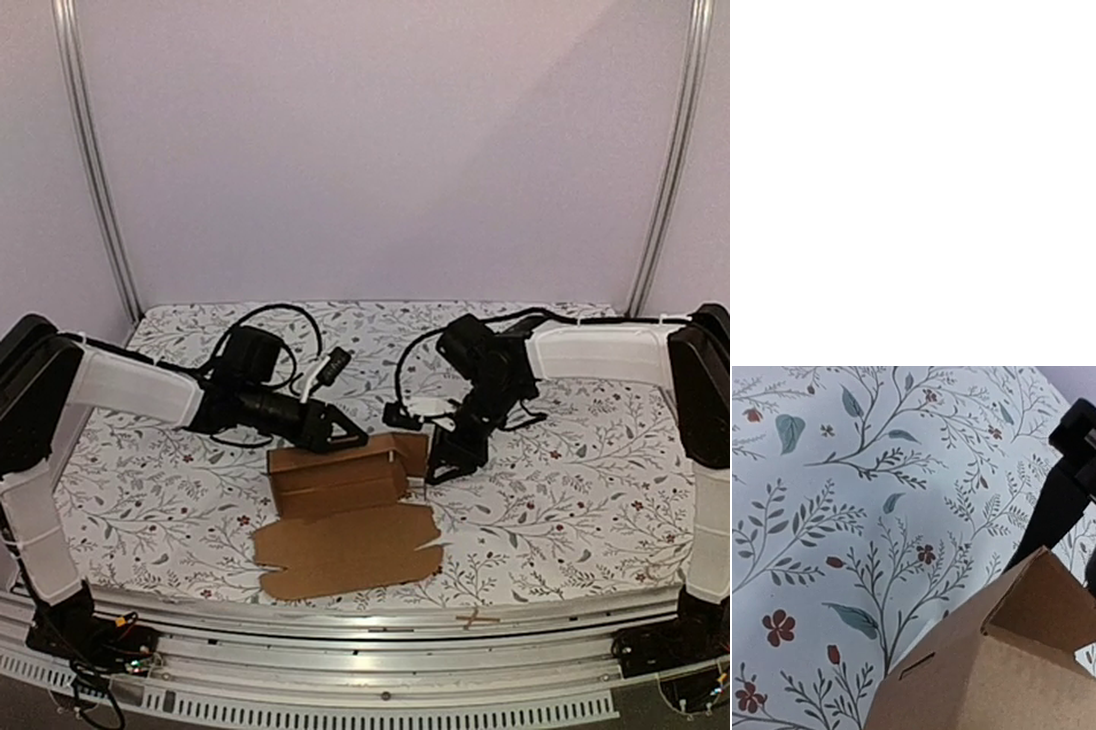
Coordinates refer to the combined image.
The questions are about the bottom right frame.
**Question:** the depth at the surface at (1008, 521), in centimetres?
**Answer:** About 30.8 cm.

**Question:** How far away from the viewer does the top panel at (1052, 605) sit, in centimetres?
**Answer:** The depth is 15.8 cm.

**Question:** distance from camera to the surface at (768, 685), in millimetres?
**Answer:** Depth: 157 mm.

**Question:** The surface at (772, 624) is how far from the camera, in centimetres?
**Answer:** Roughly 17.1 cm from the viewpoint.

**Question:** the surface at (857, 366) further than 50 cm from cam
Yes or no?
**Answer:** No.

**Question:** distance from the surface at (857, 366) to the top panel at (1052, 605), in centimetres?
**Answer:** The distance is about 24.1 cm.

